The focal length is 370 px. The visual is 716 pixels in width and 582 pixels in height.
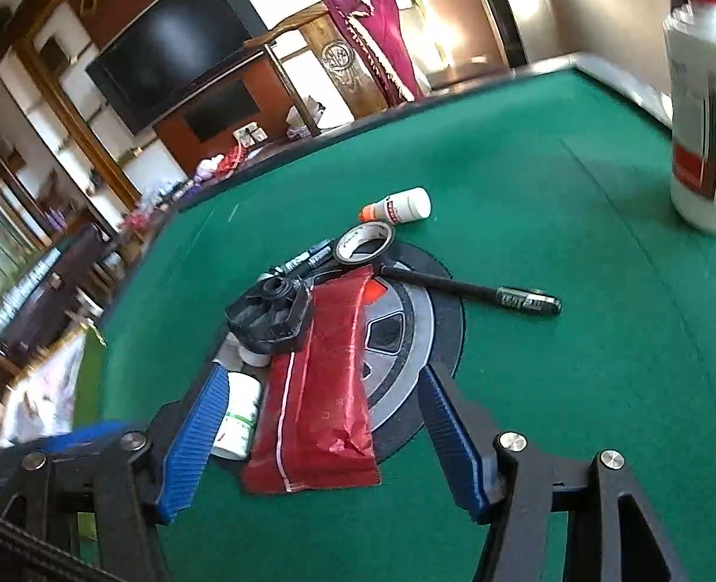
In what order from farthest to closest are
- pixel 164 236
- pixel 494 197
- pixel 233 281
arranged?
pixel 164 236 > pixel 233 281 > pixel 494 197

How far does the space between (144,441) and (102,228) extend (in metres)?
3.204

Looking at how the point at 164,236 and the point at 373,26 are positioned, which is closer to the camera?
the point at 164,236

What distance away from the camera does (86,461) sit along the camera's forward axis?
60 mm

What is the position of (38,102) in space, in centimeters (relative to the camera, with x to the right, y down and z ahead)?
(-246.7, -148.6, 173.6)

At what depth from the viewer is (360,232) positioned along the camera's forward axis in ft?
1.063

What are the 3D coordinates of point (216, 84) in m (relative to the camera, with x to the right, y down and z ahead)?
(-0.853, -1.284, 1.889)

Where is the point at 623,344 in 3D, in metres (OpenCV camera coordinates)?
(0.156, 0.032, 0.170)

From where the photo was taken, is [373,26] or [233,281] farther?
[373,26]

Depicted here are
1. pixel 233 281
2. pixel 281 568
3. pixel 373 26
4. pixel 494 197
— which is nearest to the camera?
pixel 281 568

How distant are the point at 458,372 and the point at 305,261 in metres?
0.184

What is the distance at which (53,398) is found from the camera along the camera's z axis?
337 mm

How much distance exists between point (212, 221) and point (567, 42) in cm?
176.8

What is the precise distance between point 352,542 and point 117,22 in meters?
2.730

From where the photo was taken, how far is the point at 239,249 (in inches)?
17.56

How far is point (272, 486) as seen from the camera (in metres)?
0.192

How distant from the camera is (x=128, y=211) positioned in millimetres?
2501

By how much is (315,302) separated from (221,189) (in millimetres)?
485

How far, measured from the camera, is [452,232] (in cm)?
30.0

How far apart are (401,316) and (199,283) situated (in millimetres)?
288

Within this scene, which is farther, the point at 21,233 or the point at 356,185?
the point at 21,233

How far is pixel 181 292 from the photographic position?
0.438m

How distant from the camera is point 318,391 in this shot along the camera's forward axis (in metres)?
0.214
